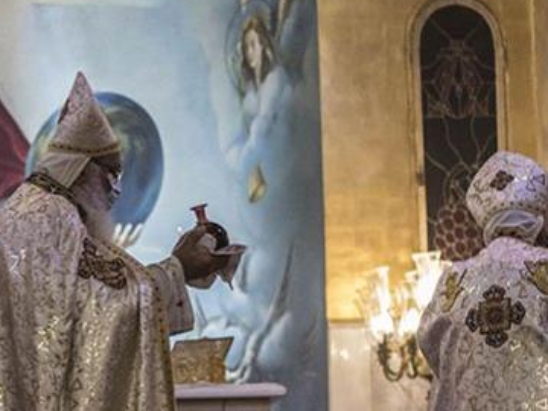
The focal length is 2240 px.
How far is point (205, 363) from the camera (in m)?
8.633
